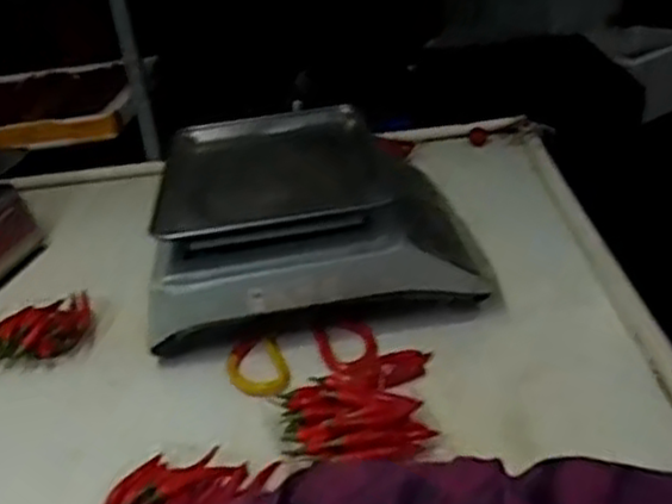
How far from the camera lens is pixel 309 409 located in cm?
71.0

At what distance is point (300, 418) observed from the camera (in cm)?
70.5

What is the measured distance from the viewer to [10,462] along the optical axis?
0.790m

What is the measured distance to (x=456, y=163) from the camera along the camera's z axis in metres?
1.327

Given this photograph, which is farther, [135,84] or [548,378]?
[135,84]

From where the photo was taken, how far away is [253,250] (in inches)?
32.28

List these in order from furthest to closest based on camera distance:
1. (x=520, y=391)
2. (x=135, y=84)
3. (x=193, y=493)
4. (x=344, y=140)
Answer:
(x=135, y=84)
(x=344, y=140)
(x=520, y=391)
(x=193, y=493)

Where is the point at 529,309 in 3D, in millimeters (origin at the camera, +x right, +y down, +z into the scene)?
(192, 57, 853)

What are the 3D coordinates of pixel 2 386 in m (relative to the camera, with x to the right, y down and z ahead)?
(-0.337, 0.136, 0.847)

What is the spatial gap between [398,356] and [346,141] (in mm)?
348

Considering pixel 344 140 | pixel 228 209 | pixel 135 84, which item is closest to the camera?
pixel 228 209

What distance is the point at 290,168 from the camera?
897mm

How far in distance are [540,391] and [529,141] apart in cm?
60.6

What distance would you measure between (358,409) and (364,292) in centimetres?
15.9

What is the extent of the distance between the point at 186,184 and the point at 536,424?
42.7cm

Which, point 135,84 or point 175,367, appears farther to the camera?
point 135,84

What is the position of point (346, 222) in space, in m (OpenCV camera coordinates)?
(0.010, -0.029, 0.834)

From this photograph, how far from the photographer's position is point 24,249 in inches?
45.92

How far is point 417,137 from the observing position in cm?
133.7

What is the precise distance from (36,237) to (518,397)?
2.410ft

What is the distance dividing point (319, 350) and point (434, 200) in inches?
11.22

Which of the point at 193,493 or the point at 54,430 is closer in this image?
the point at 193,493

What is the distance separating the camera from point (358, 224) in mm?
844
